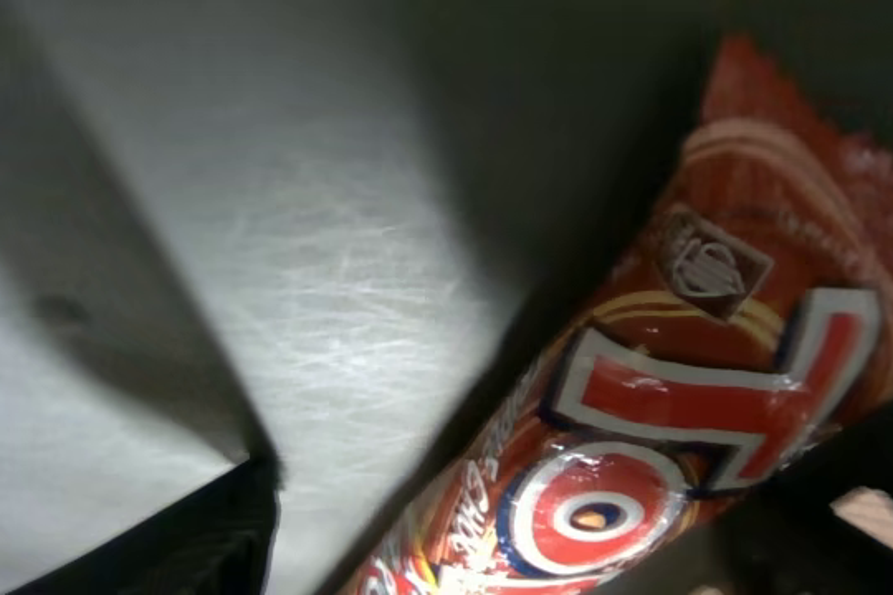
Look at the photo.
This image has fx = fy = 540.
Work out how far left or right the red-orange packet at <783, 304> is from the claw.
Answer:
About 0.031 meters right, I think.
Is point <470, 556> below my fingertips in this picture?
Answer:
Yes.
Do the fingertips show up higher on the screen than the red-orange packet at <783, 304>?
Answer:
No.
